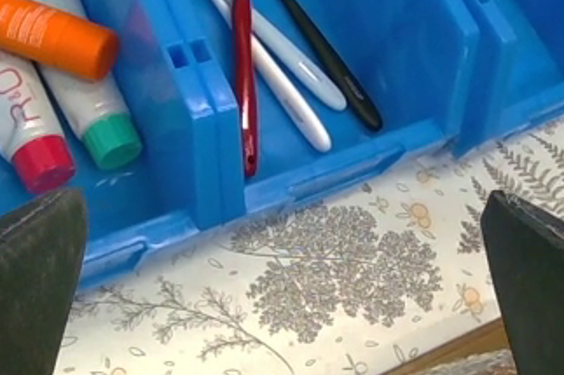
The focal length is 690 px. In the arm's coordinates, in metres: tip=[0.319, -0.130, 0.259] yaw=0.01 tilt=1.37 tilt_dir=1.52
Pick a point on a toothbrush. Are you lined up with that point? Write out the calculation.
Toothbrush: at (280, 46)
Where the gripper would land if lowered vertically: (146, 367)
Error right in the picture ≈ 0.060 m
Error up in the picture ≈ 0.193 m
Picture right, in the arm's axes = (cos(yaw), sin(yaw)) = (cos(0.01), sin(0.01)) = (1.000, 0.010)
Picture up, in the arm's axes = (-sin(yaw), cos(yaw)) = (-0.010, 1.000)
Move = error right × picture right + error up × picture up = 0.060 × (1.000, 0.010) + 0.193 × (-0.010, 1.000) = (0.058, 0.194) m
New position = tip + move = (0.319, -0.130) + (0.058, 0.194) = (0.377, 0.064) m
Distance to move = √(0.058² + 0.194²) = 0.202 m
Lined up (within 0.02 m)? 0.202 ≥ 0.02, so no
